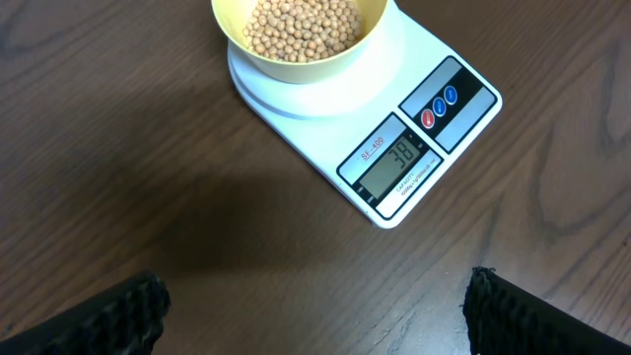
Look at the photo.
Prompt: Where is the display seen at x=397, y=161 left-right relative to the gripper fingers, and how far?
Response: Around 6.1 centimeters to the right.

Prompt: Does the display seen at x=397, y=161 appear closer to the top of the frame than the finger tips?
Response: Yes.

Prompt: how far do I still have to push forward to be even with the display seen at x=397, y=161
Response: About 15.6 centimeters along the axis.

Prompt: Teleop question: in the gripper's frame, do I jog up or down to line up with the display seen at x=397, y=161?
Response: Go down.

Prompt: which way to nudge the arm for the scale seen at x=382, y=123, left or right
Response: From what I can see, right.

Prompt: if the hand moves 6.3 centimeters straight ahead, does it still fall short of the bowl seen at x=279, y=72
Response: Yes.

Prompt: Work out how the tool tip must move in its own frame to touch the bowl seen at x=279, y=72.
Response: Go 2.6 centimeters to the left, 4.2 centimeters up and 15.1 centimeters forward.

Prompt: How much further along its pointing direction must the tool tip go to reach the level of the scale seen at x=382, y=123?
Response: Approximately 17.4 centimeters.

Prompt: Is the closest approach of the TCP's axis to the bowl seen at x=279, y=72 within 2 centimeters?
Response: No.

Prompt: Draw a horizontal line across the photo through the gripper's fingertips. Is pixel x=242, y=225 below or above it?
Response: In the photo, pixel x=242, y=225 is above the gripper's fingertips.

